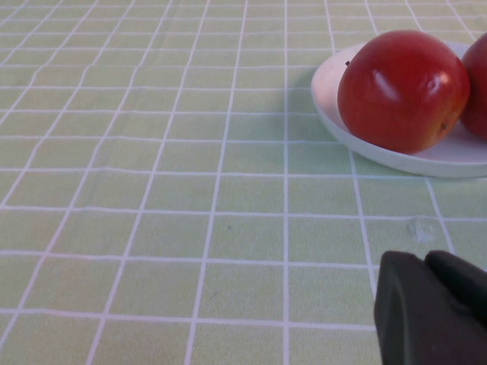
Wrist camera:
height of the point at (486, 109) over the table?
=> About 1.6 in.
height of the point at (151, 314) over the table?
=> About 0.0 in.
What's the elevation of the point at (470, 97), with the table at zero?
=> About 1.7 in.
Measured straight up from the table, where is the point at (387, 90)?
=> About 2.4 in.
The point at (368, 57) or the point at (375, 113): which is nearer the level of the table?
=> The point at (375, 113).
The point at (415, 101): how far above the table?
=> About 2.2 in.
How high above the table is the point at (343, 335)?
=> About 0.0 in.
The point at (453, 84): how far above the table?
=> About 2.4 in.
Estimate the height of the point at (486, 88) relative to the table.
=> About 2.1 in.
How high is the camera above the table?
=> About 8.4 in.
